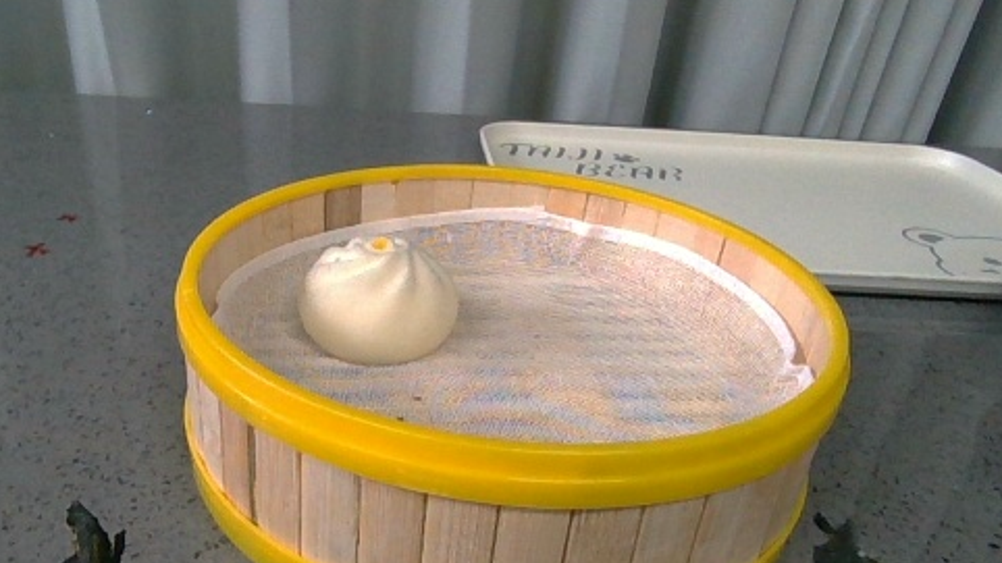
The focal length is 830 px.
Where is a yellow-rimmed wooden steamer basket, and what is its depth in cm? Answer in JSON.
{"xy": [458, 541], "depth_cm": 20.5}
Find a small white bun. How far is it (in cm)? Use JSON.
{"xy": [379, 302], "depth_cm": 28.7}
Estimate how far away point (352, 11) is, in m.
0.711
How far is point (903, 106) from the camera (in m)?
0.711
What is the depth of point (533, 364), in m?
0.304
